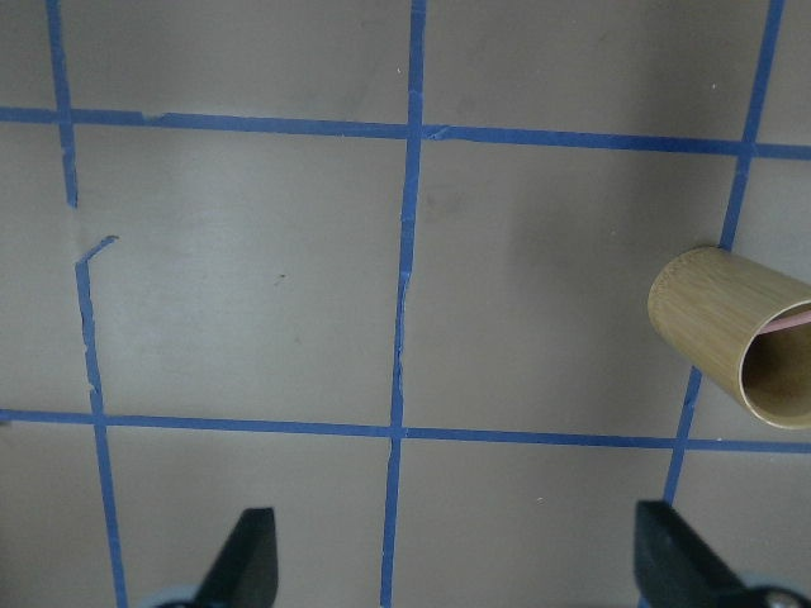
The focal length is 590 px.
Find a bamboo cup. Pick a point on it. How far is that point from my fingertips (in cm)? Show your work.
Where the fingertips would meet: pixel (451, 516), depth: about 16.0 cm
Bamboo cup: pixel (714, 300), depth: about 36.9 cm
Forward = object depth - fingertip depth = 36.9 - 16.0 = 20.9 cm
Right of the fingertips: about 18.0 cm
Down from the fingertips: about -6.0 cm
Total distance = sqrt(forward^2 + right^2 + down^2) = sqrt(20.9^2 + 18.0^2 + (-6.0)^2) = 28.2 cm
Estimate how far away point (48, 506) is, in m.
0.510
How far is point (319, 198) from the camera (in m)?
0.428
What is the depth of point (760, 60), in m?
0.398
